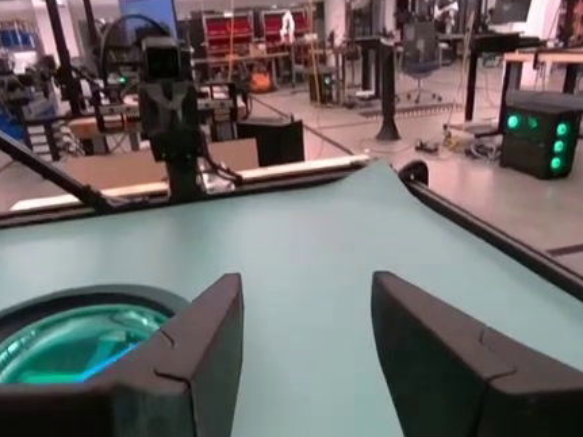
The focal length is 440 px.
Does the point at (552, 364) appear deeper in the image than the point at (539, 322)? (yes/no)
no
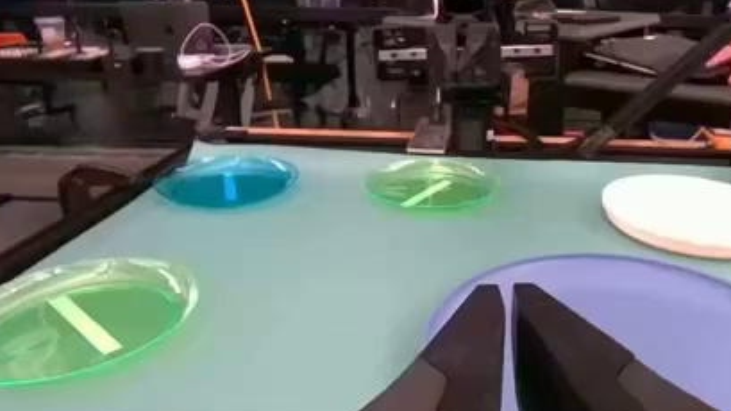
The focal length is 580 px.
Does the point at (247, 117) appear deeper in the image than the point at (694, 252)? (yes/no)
yes
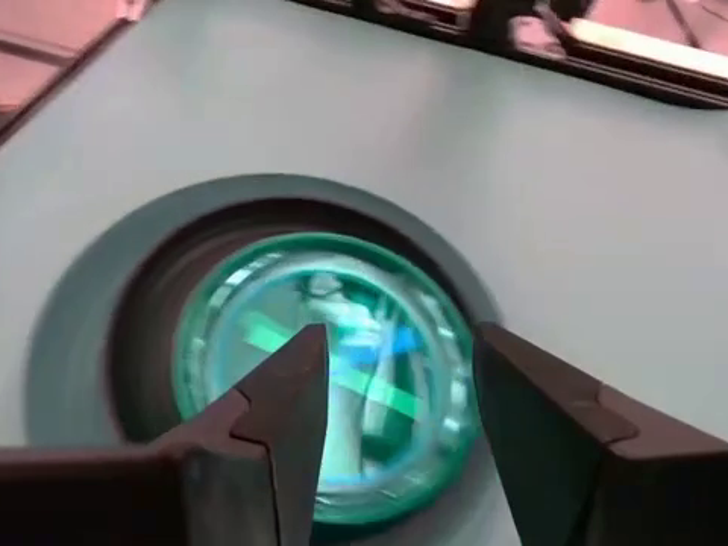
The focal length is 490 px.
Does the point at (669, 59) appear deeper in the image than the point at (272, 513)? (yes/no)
yes
